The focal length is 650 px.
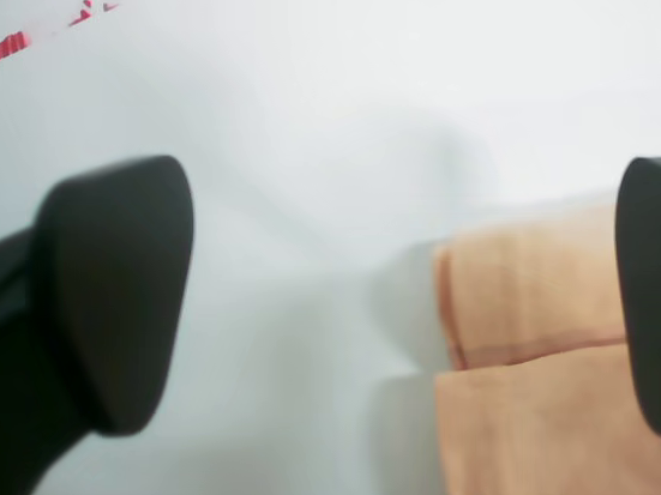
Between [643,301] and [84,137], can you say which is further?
[84,137]

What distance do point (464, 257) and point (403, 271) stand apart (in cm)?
3.6

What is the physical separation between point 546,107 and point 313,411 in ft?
0.414

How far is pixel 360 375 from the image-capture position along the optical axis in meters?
0.217

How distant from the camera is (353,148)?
221mm

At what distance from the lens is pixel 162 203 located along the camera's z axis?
0.344 feet

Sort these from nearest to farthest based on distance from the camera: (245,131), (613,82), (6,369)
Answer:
1. (6,369)
2. (613,82)
3. (245,131)

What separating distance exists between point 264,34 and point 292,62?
1.7 cm

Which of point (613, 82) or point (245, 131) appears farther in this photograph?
point (245, 131)

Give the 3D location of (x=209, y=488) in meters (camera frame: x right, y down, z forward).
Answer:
(-0.043, 0.088, 0.246)

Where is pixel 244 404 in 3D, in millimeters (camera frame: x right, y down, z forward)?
(-30, 56, 240)

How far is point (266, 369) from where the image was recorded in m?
0.235

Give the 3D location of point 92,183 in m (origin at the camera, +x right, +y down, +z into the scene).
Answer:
(-0.029, -0.008, 0.087)

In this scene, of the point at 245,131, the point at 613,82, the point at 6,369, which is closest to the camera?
the point at 6,369

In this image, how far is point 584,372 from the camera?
16.7 centimetres

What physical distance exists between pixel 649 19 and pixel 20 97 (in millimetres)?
251

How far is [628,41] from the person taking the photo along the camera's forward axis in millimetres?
177

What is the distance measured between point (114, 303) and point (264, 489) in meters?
0.164

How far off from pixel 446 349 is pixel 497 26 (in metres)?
0.102

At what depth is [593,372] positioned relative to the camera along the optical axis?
166 mm

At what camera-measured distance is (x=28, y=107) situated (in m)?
0.293

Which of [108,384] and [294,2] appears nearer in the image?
[108,384]

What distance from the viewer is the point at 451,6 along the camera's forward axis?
204 millimetres
